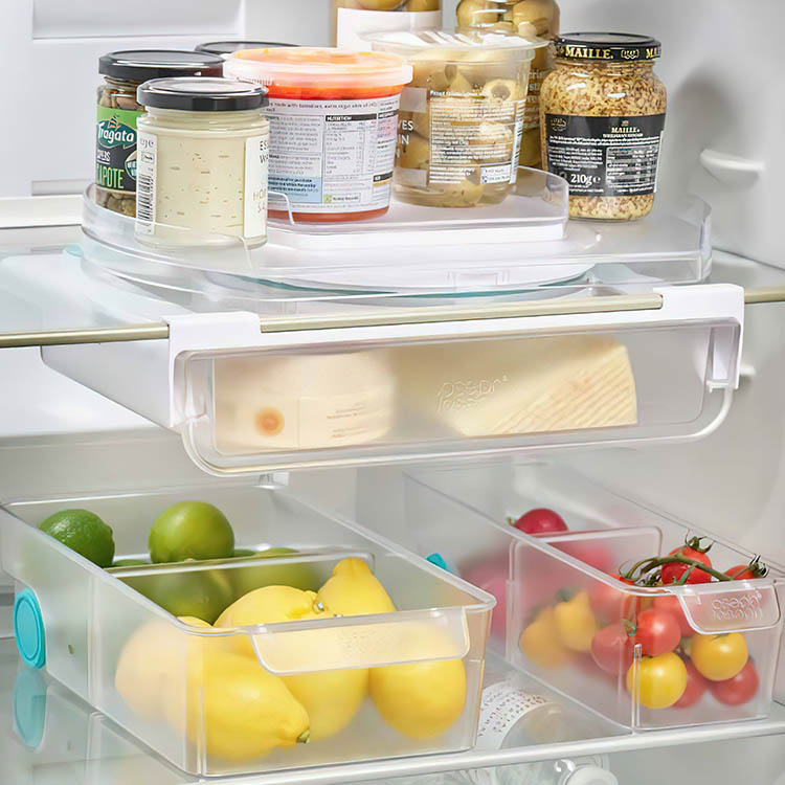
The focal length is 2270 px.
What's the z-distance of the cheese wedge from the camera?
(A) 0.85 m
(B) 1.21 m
B
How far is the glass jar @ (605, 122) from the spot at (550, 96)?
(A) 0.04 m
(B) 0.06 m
A
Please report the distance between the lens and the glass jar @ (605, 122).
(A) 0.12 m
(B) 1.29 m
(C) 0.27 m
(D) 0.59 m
B
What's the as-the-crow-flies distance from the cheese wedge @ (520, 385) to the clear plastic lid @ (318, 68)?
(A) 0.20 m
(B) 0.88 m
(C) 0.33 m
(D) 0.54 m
A
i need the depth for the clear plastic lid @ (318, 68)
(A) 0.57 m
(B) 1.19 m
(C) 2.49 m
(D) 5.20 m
B
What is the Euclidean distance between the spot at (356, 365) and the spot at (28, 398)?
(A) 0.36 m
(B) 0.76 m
A
